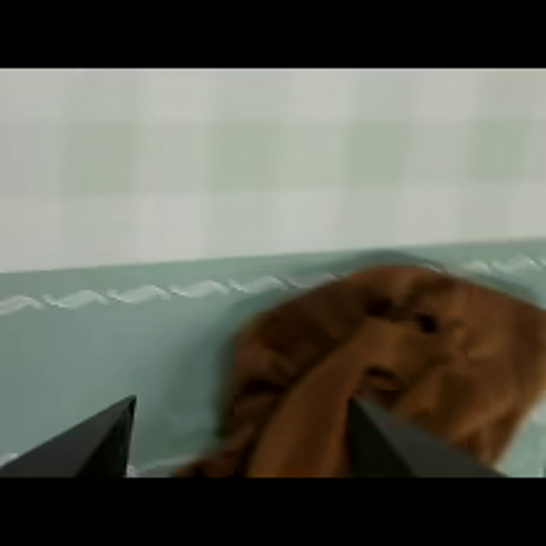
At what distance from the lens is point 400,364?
36.8 centimetres

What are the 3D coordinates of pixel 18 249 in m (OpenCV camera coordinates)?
(-0.125, -0.031, 0.320)

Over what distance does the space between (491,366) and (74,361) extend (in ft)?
0.92

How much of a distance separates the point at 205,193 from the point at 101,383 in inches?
5.31

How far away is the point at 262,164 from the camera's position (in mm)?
337

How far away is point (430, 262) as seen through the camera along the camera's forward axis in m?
0.38

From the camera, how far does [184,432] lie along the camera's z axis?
0.37 metres

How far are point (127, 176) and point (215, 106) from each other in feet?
0.21

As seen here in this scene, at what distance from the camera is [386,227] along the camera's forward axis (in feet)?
1.21

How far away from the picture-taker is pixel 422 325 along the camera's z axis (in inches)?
14.65

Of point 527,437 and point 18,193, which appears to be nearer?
point 18,193

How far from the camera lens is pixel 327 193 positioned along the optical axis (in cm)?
35.3

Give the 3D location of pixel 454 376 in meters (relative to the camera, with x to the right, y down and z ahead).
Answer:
(0.146, 0.049, 0.375)

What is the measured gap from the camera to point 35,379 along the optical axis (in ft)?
1.11

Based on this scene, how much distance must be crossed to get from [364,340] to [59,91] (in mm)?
232

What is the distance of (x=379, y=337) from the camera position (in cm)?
36.0

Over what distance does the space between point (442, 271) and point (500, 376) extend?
0.273ft

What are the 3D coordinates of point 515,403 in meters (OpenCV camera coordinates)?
(0.197, 0.071, 0.396)

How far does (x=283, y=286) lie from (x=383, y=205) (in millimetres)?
84
